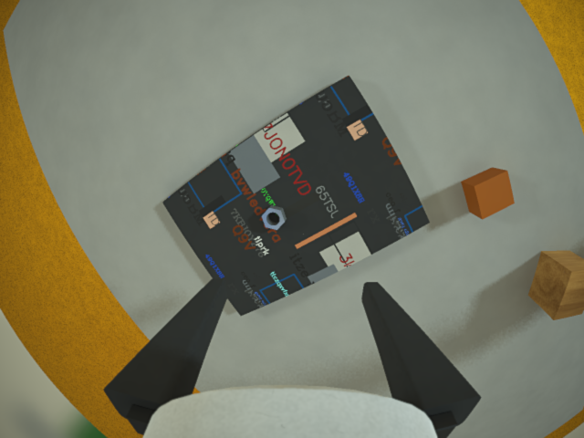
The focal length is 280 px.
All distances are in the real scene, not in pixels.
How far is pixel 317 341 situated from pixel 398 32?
0.293 metres

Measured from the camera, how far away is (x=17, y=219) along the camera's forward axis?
151.9cm

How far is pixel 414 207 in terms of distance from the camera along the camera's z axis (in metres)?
0.200

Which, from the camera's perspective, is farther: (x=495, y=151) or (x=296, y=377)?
(x=296, y=377)

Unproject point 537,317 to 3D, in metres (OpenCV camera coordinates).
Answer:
(0.290, 0.116, 0.218)

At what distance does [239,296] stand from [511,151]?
0.922 ft

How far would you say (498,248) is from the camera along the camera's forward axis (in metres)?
0.207

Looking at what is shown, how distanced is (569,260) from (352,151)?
0.248 m

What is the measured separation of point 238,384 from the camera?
297mm

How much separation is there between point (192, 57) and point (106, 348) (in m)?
2.344

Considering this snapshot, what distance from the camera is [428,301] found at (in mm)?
231

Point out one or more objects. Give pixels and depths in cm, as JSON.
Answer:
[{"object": "block", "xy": [488, 192], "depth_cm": 17.4}, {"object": "nut", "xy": [271, 224], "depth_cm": 21.5}, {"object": "book", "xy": [316, 192], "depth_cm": 20.9}]

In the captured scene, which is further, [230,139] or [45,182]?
[45,182]

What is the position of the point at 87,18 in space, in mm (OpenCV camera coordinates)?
(-242, -237, 198)

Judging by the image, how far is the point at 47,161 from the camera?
256mm

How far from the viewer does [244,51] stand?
196 mm

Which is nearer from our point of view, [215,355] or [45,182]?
[215,355]

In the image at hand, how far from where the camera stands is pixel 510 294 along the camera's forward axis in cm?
21.7
